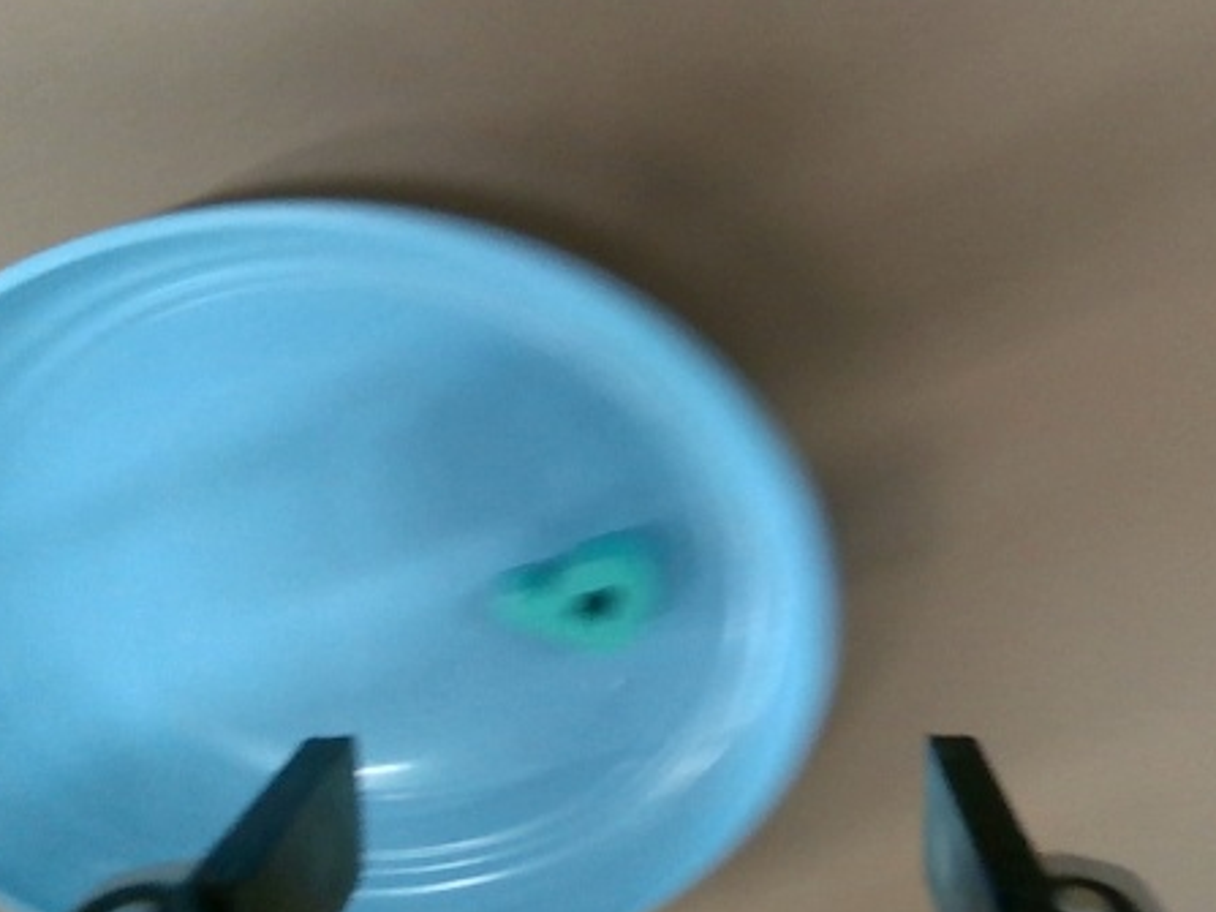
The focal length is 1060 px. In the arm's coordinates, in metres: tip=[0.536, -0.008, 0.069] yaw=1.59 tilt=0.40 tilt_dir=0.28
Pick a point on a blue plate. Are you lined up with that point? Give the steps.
Blue plate: at (159, 521)
Where the gripper would land: (625, 517)
Offset right in the picture: about -0.095 m
Offset up in the picture: about 0.007 m
Picture right, in the arm's axes = (cos(yaw), sin(yaw)) = (cos(1.59), sin(1.59)) = (-0.019, 1.000)
Picture up, in the arm's axes = (-sin(yaw), cos(yaw)) = (-1.000, -0.019)
Move = offset right * picture right + offset up * picture up = -0.095 * (-0.019, 1.000) + 0.007 * (-1.000, -0.019) = (-0.005, -0.095) m
New position = tip + move = (0.536, -0.008) + (-0.005, -0.095) = (0.531, -0.103) m
Length of the move = sqrt((-0.005)^2 + (-0.095)^2) = 0.095 m
Lined up (within 0.02 m)? 0.095 >= 0.02, so no
